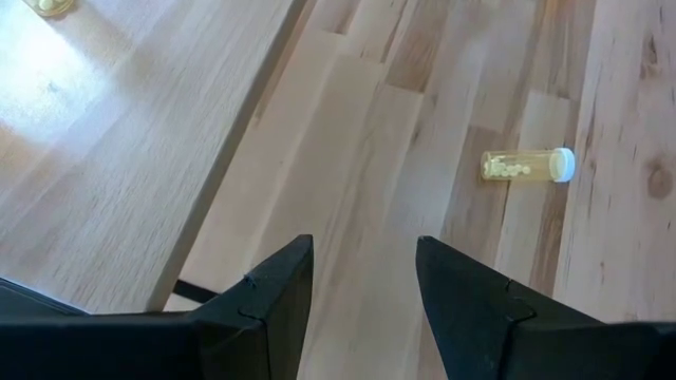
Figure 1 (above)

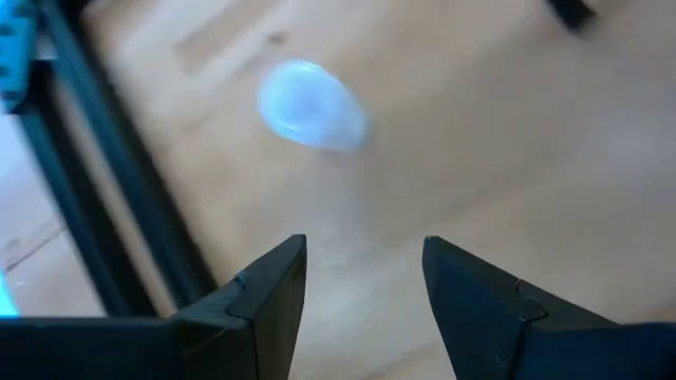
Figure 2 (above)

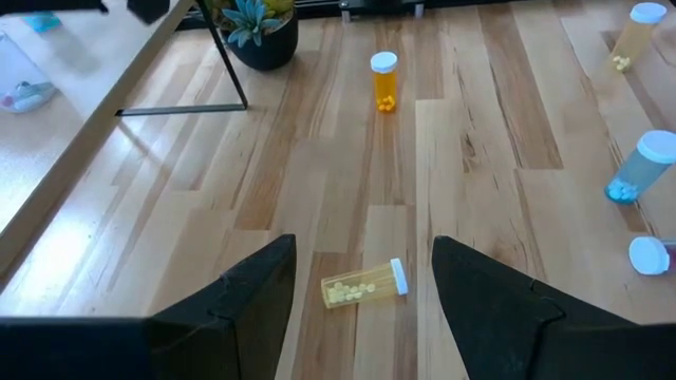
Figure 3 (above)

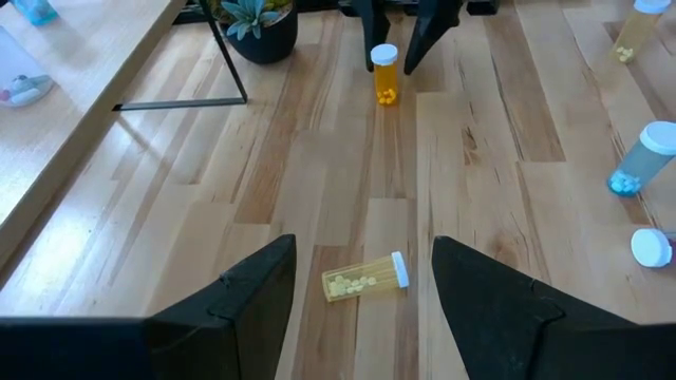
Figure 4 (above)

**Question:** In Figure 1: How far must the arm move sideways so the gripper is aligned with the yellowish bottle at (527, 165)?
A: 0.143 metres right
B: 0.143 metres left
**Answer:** A

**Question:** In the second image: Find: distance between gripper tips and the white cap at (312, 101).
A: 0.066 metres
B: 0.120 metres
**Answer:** B

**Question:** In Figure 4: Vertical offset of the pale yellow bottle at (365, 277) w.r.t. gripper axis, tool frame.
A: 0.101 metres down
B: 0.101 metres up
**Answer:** A

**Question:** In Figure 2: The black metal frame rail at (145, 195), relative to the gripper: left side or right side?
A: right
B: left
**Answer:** B

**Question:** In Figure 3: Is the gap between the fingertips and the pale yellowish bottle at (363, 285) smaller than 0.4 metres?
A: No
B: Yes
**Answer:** B

